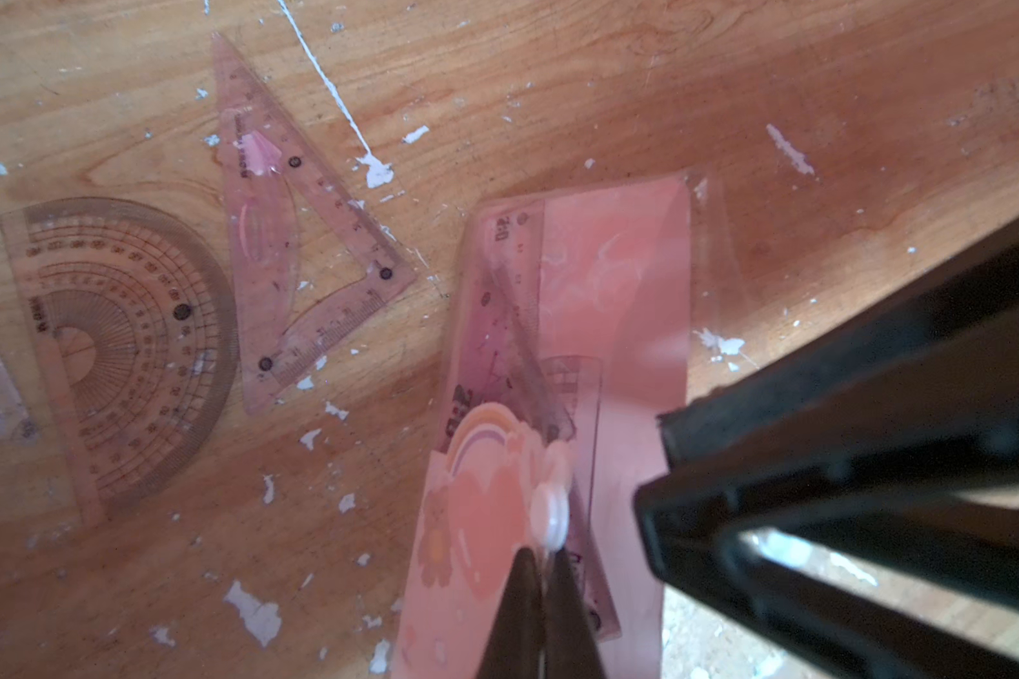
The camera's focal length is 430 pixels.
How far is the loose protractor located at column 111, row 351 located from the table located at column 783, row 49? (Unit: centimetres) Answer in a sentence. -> The loose protractor located at column 111, row 351 and the table located at column 783, row 49 are 28.7cm apart.
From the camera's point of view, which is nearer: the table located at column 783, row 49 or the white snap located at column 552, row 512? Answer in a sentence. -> In this photo, of the table located at column 783, row 49 and the white snap located at column 552, row 512, the one closer to the camera is the white snap.
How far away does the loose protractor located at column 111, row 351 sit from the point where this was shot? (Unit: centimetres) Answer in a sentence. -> Measured from the camera, the loose protractor located at column 111, row 351 is 13.8cm away.
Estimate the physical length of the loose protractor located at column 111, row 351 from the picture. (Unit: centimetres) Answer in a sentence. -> The true length of the loose protractor located at column 111, row 351, not its pixel size, is 9.1cm.
